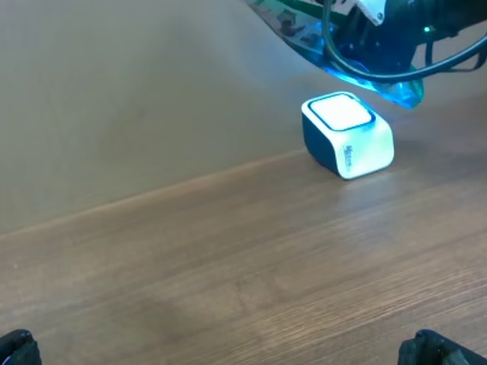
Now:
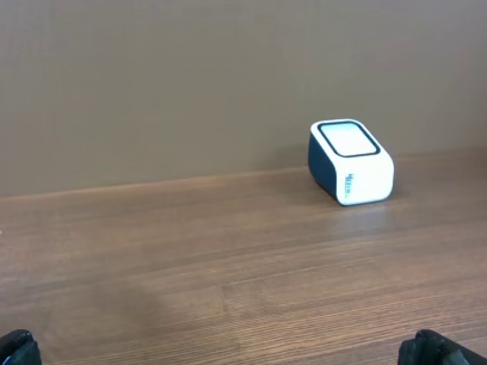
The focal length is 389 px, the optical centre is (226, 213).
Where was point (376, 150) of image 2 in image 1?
[372, 118]
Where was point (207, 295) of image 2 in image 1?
[222, 292]
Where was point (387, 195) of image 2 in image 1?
[390, 161]
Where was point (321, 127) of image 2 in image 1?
[311, 105]
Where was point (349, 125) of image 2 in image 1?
[339, 98]
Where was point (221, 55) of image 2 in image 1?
[199, 52]
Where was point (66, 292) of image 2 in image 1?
[85, 313]
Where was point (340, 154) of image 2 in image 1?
[335, 129]
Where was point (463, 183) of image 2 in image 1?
[468, 134]
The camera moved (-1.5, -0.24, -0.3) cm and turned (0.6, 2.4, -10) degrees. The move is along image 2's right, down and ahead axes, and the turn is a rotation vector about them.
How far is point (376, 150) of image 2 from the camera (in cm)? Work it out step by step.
In image 1: (372, 118)
Lens distortion: small
With the camera's turn undone = (372, 118) rotated by (-0.6, -2.4, 10) degrees = (367, 149)
Disparity in x = 367 - 376 = -9 px, too small to triangulate
Depth by eye ≈ 54.1 cm
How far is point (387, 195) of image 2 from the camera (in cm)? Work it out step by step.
In image 1: (390, 161)
Lens distortion: small
With the camera's turn undone = (390, 161) rotated by (-0.6, -2.4, 10) degrees = (377, 193)
Disparity in x = 377 - 387 = -10 px
Pixels from centre = 377 - 226 = 151 px
Depth = (focal length · move right - pixels from centre · move ahead) / disparity = (389 · (-1.5) - 151 · (-0.3)) / (-10) = (-583.5 - (-45.3)) / (-10) = -538.2 / (-10) = 53.8 cm
